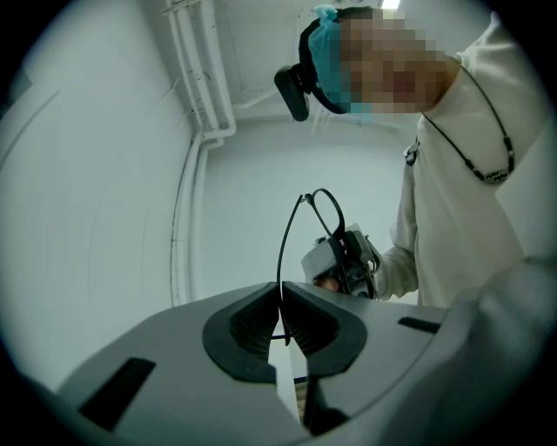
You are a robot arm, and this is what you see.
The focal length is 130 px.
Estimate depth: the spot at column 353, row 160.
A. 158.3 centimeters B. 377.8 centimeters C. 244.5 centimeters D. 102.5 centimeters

A.

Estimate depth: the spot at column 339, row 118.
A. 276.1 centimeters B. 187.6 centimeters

B.

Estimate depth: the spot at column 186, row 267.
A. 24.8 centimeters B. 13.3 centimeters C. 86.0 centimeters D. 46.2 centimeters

C.

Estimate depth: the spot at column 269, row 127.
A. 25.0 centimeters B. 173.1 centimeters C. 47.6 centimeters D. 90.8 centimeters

B.

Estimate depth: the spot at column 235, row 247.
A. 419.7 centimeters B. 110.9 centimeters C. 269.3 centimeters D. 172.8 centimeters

B.

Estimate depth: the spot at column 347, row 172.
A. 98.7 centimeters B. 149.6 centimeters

B.

